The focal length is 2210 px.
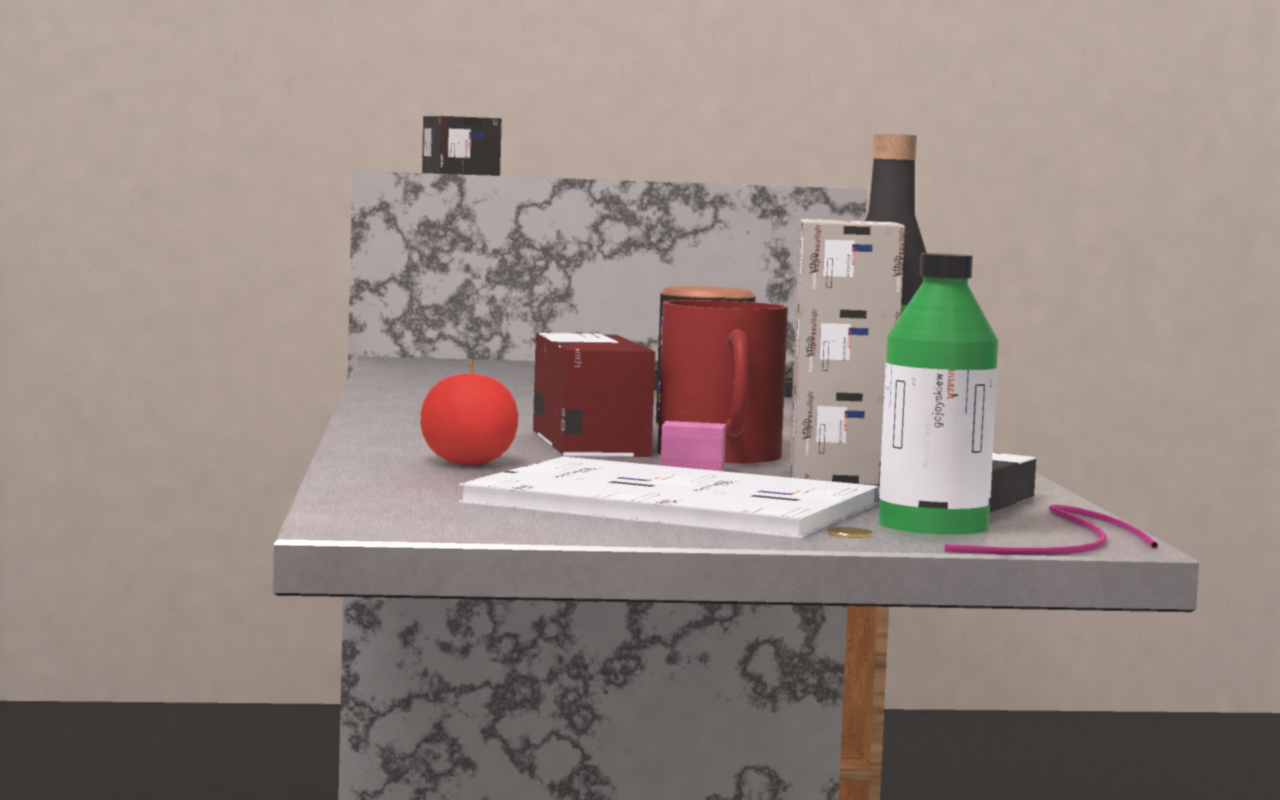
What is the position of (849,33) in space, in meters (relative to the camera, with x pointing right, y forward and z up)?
(0.384, 4.052, 0.672)

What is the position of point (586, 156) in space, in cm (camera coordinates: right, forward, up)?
(-9.8, 402.7, 44.4)

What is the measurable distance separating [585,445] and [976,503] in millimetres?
357

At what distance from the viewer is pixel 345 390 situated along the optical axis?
191.3cm

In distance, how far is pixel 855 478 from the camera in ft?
4.770

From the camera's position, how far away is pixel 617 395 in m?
1.543

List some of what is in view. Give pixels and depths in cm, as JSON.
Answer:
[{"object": "mug", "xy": [726, 372], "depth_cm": 152.9}, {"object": "box", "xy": [594, 394], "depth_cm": 154.0}]

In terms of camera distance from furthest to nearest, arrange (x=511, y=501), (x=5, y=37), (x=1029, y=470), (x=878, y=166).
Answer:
(x=5, y=37) → (x=878, y=166) → (x=1029, y=470) → (x=511, y=501)

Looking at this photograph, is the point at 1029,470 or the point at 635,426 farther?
the point at 635,426

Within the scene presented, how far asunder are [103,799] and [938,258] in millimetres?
2500

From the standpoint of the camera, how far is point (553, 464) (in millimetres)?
1416

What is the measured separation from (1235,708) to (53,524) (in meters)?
2.262

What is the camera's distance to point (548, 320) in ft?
7.380

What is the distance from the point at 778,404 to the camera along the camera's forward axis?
61.22 inches

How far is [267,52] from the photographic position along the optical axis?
3.948m

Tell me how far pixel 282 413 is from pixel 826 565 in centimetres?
292.4

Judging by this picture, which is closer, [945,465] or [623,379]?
[945,465]

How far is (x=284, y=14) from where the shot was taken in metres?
3.944
